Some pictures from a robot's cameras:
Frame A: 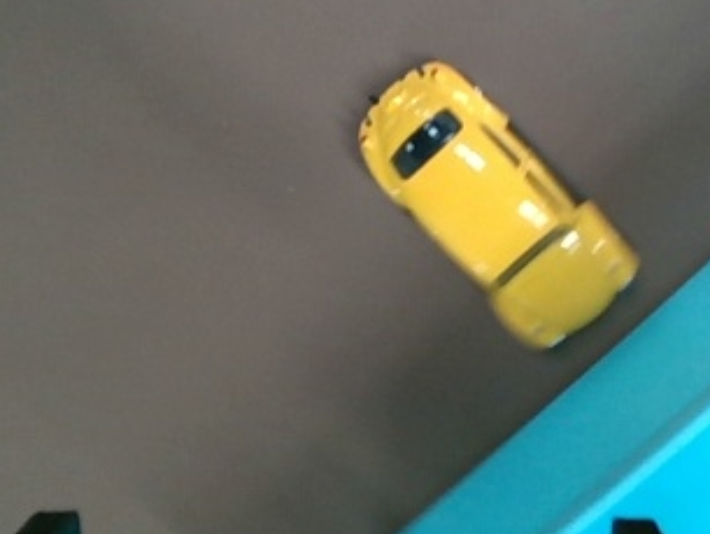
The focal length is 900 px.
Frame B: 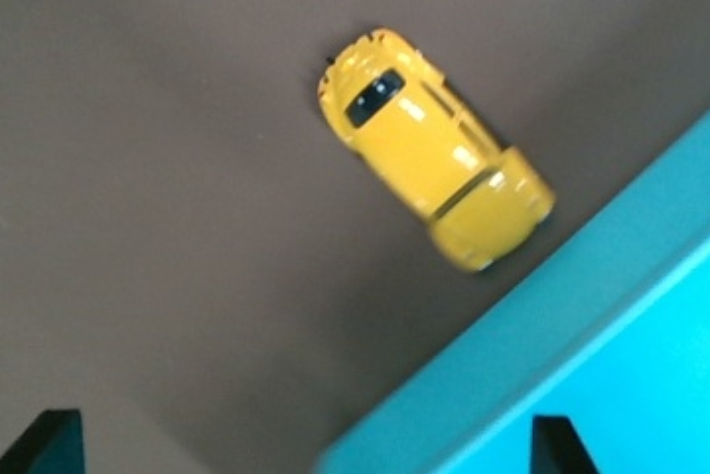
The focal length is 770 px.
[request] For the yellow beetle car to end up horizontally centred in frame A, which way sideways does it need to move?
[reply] Left.
